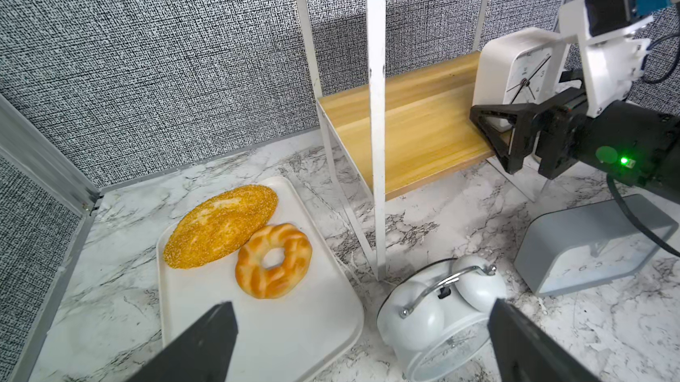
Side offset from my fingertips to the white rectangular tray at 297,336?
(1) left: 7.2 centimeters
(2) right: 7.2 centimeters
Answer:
1
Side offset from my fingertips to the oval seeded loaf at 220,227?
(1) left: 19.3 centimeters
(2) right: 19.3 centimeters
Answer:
1
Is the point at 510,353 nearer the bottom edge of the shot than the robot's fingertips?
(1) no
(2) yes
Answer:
2
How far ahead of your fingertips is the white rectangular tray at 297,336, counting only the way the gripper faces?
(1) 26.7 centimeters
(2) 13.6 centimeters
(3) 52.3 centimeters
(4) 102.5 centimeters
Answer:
2
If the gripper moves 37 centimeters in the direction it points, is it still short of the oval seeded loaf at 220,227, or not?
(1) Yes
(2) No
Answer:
2
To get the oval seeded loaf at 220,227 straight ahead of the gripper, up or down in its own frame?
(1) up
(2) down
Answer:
2
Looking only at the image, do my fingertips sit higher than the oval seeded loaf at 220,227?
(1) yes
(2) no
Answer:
2
